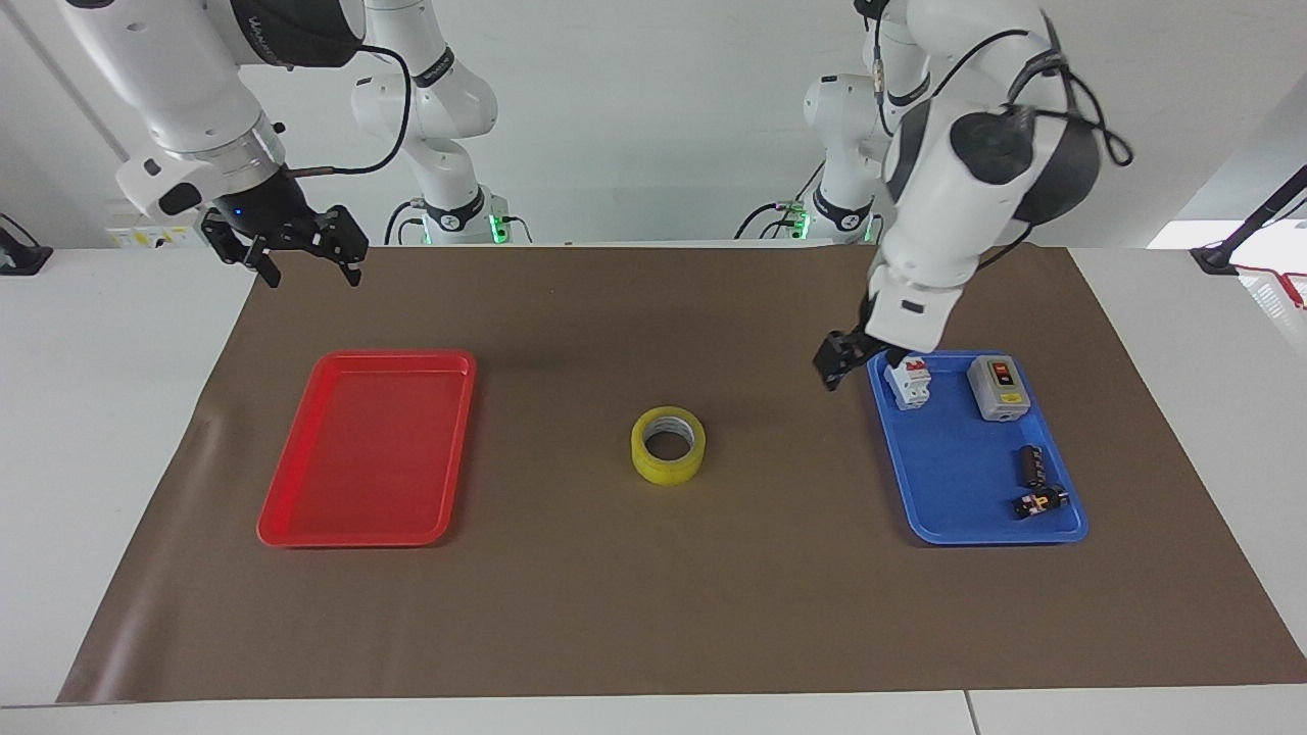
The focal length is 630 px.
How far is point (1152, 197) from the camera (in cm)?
201.5
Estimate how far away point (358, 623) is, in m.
0.82
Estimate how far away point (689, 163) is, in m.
1.85
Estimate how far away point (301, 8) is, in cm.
50.5
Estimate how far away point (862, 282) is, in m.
1.19
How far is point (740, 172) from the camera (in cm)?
186.6
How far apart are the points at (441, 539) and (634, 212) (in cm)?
134.2
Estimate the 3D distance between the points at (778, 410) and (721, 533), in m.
0.24
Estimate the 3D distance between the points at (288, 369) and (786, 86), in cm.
135.8
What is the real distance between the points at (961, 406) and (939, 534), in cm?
24.6
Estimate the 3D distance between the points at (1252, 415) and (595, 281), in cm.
115.0
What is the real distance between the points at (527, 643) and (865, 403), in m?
0.63
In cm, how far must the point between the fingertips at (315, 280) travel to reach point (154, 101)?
26.4
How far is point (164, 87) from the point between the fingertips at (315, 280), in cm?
27.4
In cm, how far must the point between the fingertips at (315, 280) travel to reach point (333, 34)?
28.9
